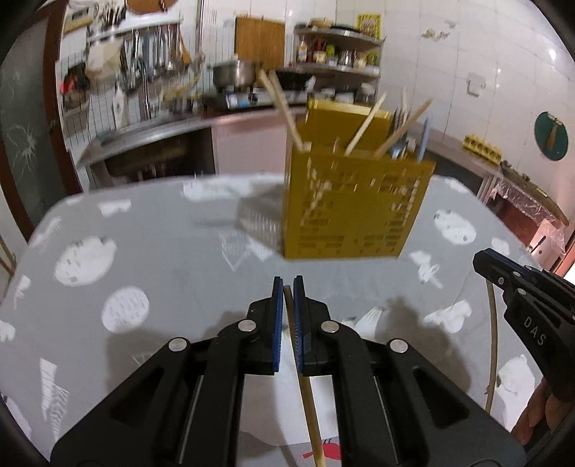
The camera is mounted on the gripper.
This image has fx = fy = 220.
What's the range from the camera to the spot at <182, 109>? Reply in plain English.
The spot at <182, 109> has a depth from the camera of 107.7 cm.
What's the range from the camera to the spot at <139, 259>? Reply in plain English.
The spot at <139, 259> has a depth from the camera of 23.2 cm.
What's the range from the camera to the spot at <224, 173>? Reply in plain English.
The spot at <224, 173> has a depth from the camera of 108.5 cm.
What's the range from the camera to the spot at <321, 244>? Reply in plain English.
The spot at <321, 244> has a depth from the camera of 24.5 cm.
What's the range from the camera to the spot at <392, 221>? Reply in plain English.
The spot at <392, 221> has a depth from the camera of 23.1 cm.
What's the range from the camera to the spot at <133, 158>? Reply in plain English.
The spot at <133, 158> has a depth from the camera of 76.5 cm.
